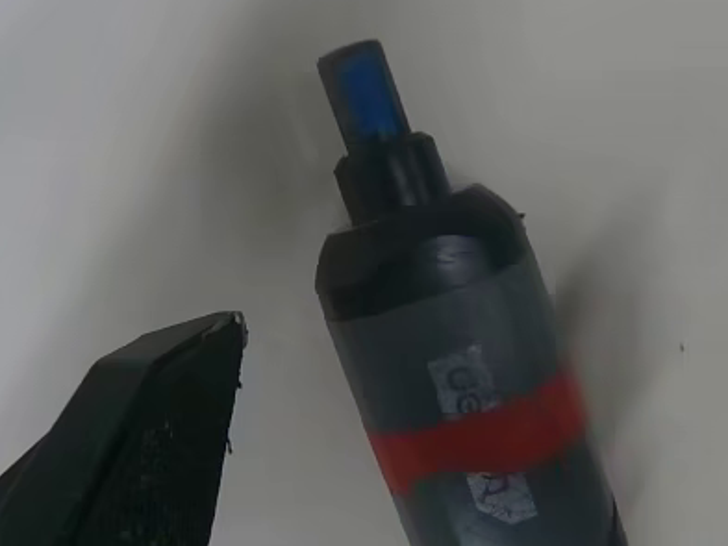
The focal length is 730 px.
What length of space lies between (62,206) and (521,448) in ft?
0.29

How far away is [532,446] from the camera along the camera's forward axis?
0.11m

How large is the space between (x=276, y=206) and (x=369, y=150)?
25 mm

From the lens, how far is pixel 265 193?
130mm

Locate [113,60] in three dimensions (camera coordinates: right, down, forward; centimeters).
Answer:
(-4.2, -3.6, 12.8)

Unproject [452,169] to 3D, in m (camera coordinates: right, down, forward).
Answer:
(0.016, -0.018, 0.129)

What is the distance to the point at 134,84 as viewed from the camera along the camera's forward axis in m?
0.13

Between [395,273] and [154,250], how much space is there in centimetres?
4.8

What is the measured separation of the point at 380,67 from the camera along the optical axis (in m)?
0.11

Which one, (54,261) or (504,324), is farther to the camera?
(54,261)

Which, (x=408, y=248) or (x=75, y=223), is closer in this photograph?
(x=408, y=248)

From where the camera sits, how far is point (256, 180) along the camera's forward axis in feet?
0.43

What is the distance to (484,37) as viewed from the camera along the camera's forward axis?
0.12 meters

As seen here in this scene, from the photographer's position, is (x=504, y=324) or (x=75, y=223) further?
(x=75, y=223)

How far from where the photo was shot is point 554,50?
0.12 m

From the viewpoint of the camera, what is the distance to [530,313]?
111 mm

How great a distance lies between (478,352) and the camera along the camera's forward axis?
0.11 m

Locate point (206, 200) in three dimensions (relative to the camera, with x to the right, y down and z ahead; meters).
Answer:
(-0.027, -0.013, 0.131)
